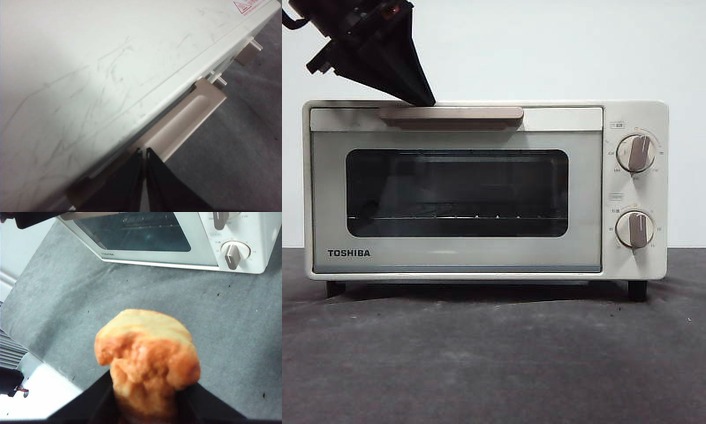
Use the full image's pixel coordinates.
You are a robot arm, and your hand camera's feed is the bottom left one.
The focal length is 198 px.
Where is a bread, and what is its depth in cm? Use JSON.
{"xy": [147, 360], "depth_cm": 7.8}
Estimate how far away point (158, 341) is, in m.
0.080
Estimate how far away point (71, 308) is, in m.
0.532
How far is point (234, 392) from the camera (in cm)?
26.6
